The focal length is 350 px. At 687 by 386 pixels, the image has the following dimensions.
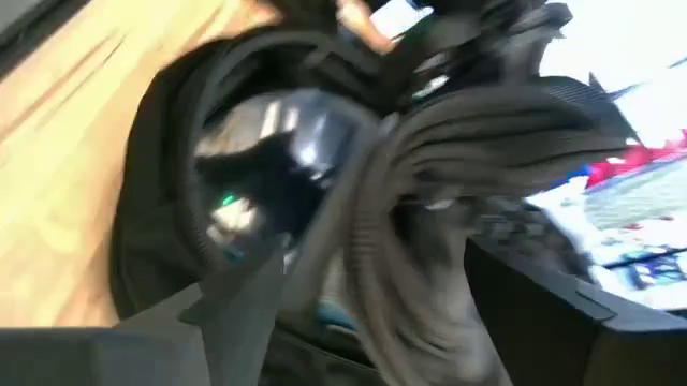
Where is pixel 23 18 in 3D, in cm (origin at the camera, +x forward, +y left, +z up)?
(24.6, 22.9, 12.5)

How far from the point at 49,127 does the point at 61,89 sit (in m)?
0.033

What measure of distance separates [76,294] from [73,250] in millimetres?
27

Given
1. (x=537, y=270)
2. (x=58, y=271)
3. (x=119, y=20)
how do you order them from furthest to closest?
1. (x=119, y=20)
2. (x=58, y=271)
3. (x=537, y=270)

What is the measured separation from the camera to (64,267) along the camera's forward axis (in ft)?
0.673

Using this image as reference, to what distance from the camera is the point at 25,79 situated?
0.232 metres

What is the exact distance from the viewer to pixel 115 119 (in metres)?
0.259

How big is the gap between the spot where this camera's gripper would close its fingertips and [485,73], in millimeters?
174

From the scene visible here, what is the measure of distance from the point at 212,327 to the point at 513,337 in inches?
2.66

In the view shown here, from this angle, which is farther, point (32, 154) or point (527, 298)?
point (32, 154)

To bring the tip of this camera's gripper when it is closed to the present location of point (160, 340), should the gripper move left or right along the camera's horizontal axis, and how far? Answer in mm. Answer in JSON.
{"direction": "left", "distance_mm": 36}

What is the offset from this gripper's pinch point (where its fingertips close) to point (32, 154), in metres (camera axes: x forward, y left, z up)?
(0.108, 0.208, 0.043)

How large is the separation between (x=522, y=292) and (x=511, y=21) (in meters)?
0.200

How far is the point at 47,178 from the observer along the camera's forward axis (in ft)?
0.713

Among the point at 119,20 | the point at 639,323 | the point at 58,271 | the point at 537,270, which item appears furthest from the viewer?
the point at 119,20

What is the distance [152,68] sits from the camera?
0.978ft

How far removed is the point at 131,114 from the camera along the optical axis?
270 millimetres

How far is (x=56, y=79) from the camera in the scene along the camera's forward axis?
245 mm

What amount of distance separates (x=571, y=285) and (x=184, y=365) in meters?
0.074

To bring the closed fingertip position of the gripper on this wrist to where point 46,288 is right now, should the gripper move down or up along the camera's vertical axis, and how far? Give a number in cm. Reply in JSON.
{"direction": "down", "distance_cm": 3.6}

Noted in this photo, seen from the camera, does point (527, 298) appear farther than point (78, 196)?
No

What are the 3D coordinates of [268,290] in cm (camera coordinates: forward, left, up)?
(9.0, 2.0, -2.5)

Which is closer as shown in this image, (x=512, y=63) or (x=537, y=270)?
(x=537, y=270)

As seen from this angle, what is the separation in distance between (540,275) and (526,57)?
191mm

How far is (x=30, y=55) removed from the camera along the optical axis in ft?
0.788

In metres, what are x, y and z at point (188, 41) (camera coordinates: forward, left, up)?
(0.335, 0.152, 0.149)

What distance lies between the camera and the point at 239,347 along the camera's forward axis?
0.072 m
